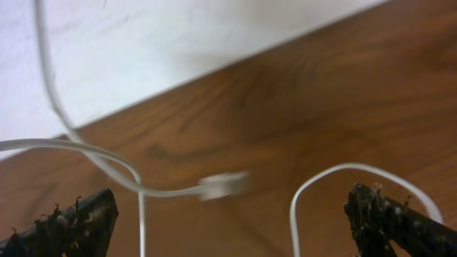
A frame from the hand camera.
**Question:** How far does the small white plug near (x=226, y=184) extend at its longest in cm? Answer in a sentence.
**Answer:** The estimated length of the small white plug near (x=226, y=184) is 4.2 centimetres.

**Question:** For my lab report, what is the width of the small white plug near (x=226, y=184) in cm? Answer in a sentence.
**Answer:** A grasp on the small white plug near (x=226, y=184) requires a jaw opening of about 2.3 centimetres.

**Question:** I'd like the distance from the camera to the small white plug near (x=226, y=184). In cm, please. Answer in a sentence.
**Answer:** Relative to the camera, the small white plug near (x=226, y=184) sits at a depth of 24.3 centimetres.

